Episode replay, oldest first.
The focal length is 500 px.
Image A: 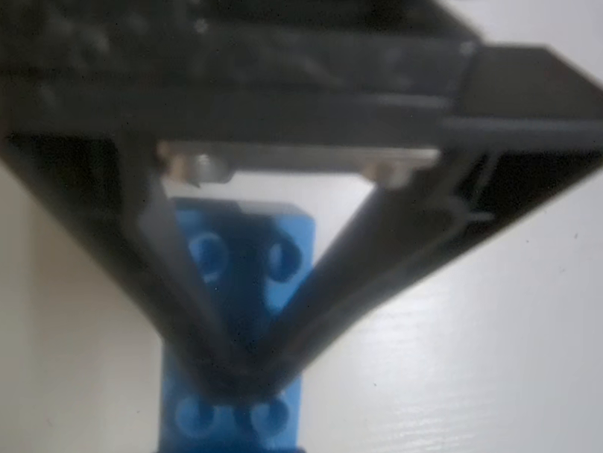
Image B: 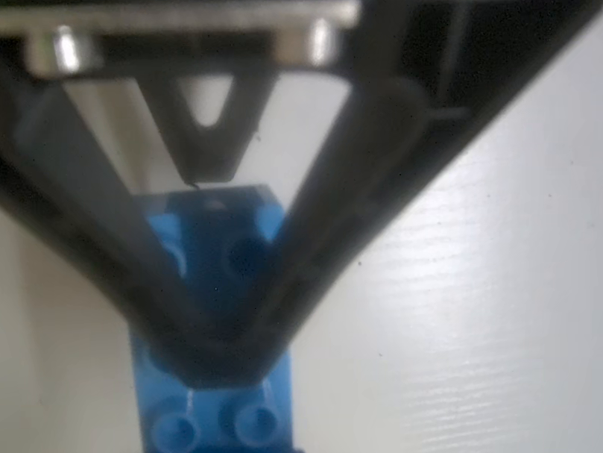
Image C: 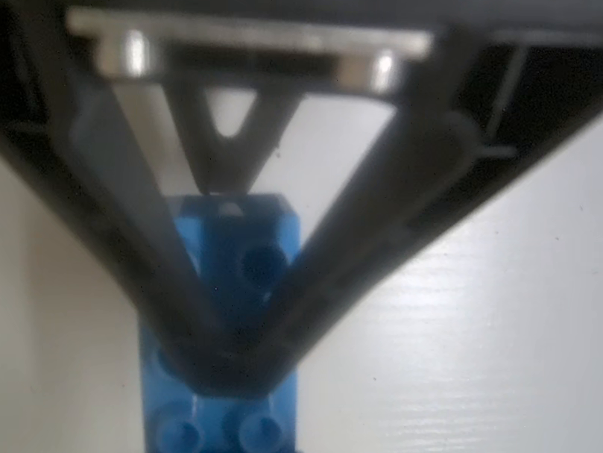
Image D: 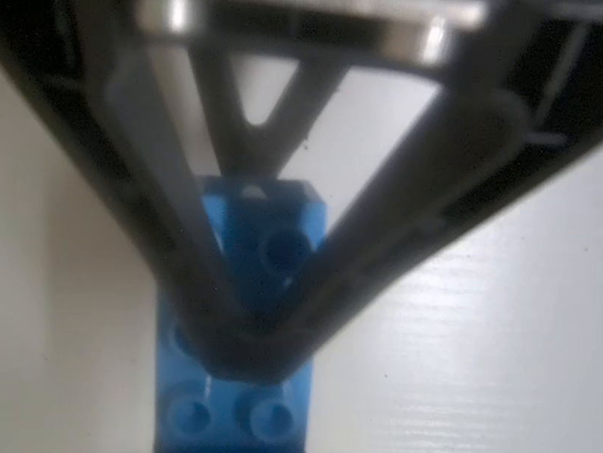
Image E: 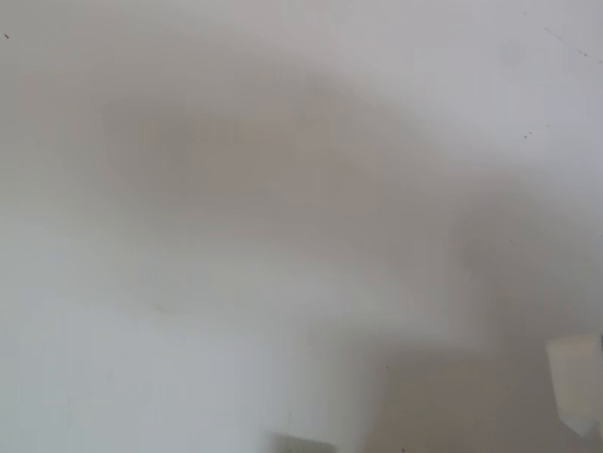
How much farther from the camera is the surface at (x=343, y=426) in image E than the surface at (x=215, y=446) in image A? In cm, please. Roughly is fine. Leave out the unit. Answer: 17
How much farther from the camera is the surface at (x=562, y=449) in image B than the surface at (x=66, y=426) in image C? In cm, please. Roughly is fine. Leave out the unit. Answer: 5
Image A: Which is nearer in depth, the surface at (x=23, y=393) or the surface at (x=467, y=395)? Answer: surface at (x=23, y=393)
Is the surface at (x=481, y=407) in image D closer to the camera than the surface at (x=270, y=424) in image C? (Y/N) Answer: N.
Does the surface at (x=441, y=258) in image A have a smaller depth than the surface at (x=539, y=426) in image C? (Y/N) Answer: Y.
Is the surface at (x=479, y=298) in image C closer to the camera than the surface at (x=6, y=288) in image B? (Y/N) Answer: N.
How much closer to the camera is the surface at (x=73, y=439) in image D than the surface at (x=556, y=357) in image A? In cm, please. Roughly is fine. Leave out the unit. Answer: 5
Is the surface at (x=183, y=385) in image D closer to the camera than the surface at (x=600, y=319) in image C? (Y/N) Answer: Y.
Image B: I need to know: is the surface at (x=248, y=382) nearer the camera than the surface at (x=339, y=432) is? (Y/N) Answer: Y.
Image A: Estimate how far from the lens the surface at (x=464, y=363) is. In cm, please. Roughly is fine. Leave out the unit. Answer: 22
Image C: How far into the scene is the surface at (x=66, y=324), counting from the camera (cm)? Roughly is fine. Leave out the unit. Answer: 16
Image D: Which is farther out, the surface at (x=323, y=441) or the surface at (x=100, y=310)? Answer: surface at (x=323, y=441)
